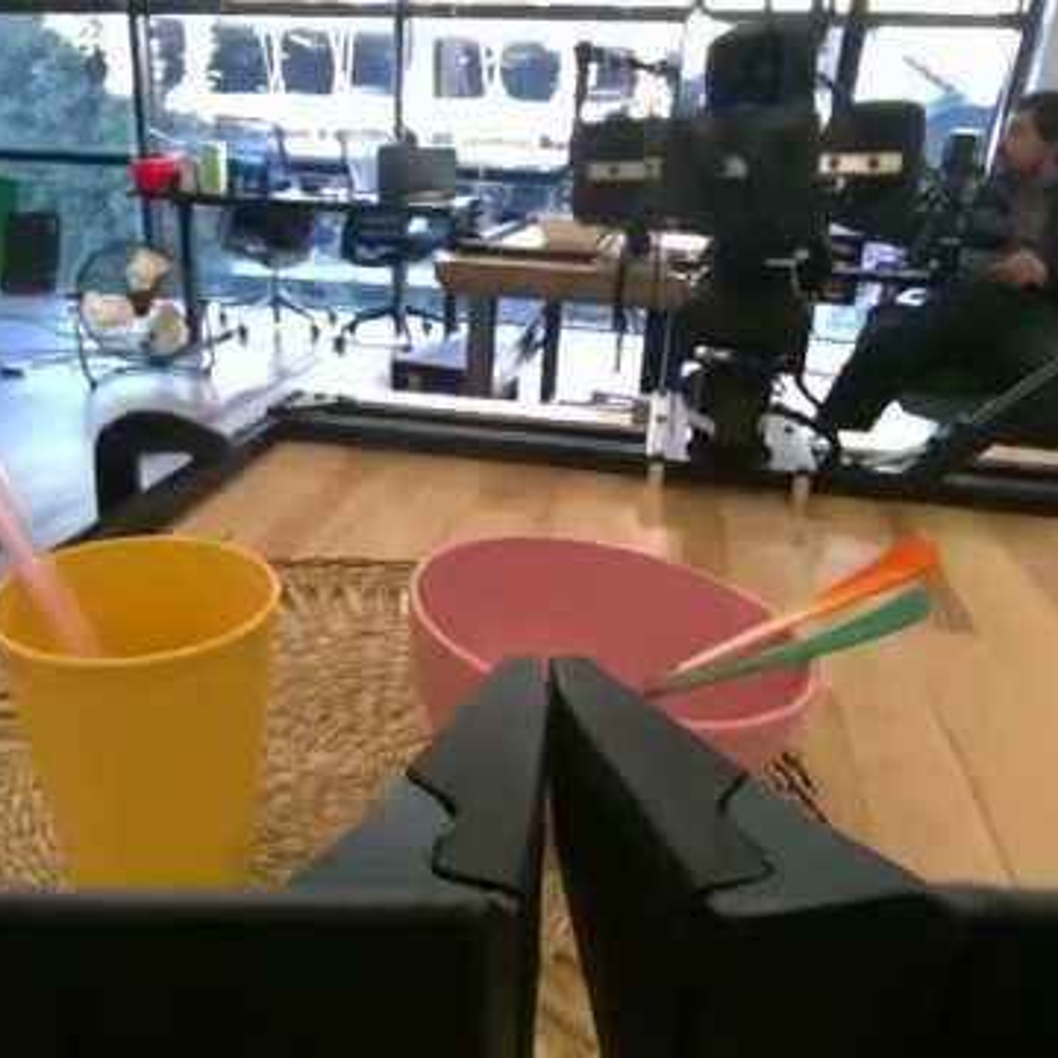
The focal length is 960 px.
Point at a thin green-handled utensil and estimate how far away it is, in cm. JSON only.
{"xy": [903, 612], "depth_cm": 33.6}
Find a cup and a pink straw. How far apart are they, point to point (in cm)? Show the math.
Cup: pixel (139, 715), depth ≈ 25.9 cm
Pink straw: pixel (27, 571), depth ≈ 26.4 cm
Offset across the image ≈ 5.1 cm
Depth offset = 26.4 - 25.9 = 0.5 cm
Straight-line distance = √(offset across the image² + depth offset²) = √(5.1² + 0.5²) = 5.1 cm
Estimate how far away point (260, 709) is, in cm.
29.0
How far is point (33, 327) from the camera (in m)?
4.71
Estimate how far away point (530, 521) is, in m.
0.66
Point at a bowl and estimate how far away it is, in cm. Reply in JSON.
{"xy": [518, 598], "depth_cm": 41.1}
